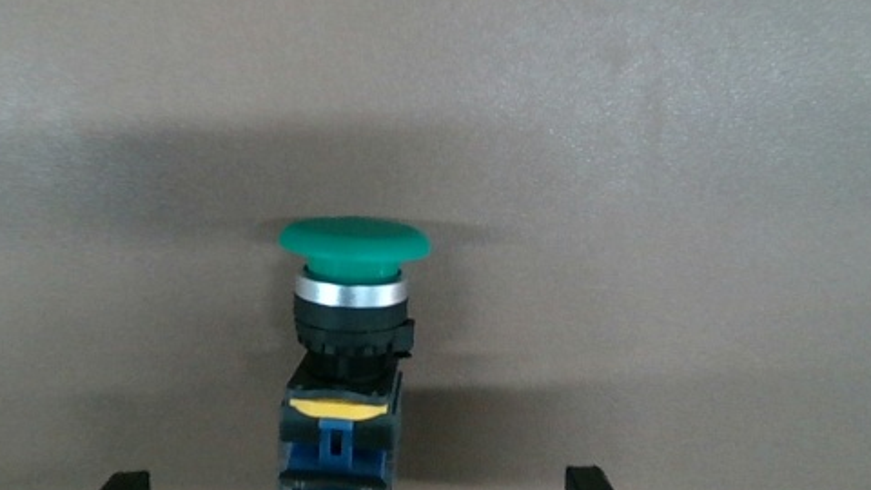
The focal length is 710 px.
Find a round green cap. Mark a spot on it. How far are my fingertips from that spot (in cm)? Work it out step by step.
Where the fingertips would meet: pixel (359, 481), depth ≈ 16.4 cm
Round green cap: pixel (342, 249), depth ≈ 16.8 cm
Forward = object depth - fingertip depth = 16.8 - 16.4 = 0.4 cm
Right of the fingertips ≈ -0.4 cm
Down from the fingertips ≈ -5.4 cm
Total distance = sqrt(forward^2 + right^2 + down^2) = sqrt(0.4^2 + (-0.4)^2 + (-5.4)^2) = 5.4 cm
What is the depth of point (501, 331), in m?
0.200
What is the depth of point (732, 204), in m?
0.193
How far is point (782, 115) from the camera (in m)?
0.189
